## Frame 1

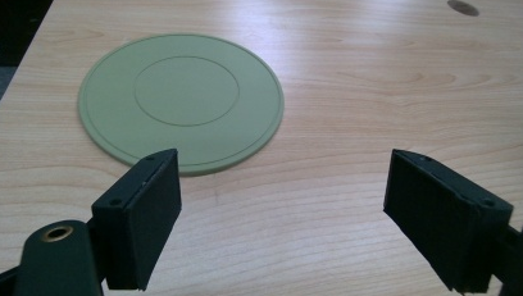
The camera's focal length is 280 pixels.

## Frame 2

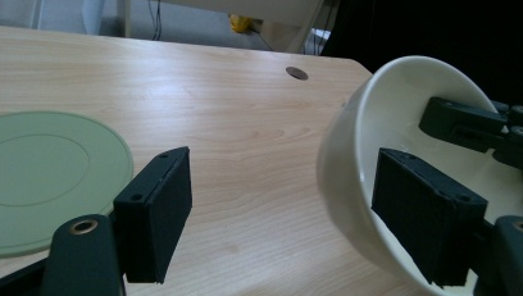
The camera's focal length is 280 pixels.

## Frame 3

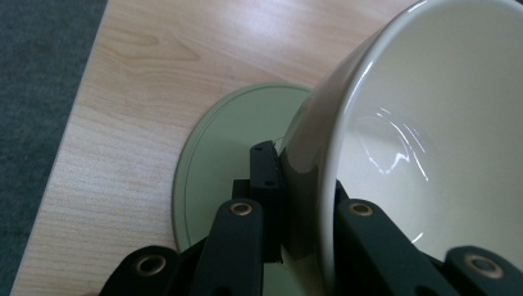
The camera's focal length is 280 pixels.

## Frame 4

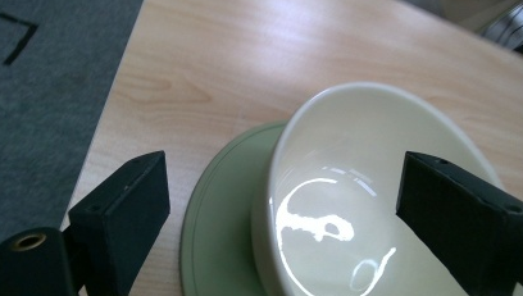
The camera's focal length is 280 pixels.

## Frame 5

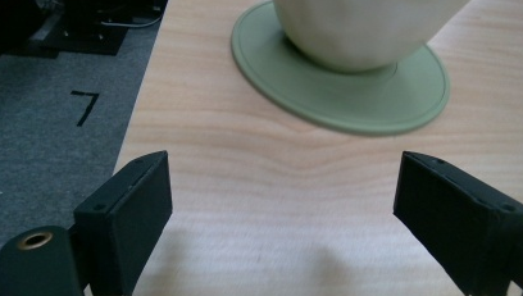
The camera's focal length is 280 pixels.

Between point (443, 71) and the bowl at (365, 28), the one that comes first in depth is the bowl at (365, 28).
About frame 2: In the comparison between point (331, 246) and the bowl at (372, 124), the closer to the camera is the bowl at (372, 124).
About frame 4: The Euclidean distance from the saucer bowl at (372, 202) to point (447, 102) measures 0.167 meters.
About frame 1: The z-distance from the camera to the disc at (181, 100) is 0.216 meters.
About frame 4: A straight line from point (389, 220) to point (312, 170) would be 0.059 meters long.
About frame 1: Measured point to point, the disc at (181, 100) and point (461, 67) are 0.316 meters apart.
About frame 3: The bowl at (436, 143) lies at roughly 0.162 meters from the camera.
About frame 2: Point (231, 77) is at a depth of 0.470 meters.
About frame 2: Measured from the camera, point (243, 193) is 0.299 meters away.
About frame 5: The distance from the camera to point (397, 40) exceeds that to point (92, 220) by 0.089 meters.
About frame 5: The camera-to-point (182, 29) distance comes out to 0.199 meters.
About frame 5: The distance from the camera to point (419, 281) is 0.114 meters.
